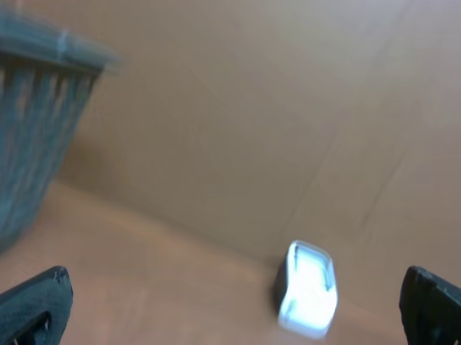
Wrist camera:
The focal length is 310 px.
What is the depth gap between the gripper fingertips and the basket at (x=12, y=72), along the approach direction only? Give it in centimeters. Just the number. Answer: 15.8
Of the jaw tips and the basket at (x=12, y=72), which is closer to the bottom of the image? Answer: the jaw tips
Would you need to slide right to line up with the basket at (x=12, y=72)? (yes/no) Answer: no
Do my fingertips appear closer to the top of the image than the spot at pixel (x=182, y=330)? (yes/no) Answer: yes
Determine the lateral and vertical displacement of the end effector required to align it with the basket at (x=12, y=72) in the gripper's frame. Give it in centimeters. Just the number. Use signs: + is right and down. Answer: [-15.6, -4.0]
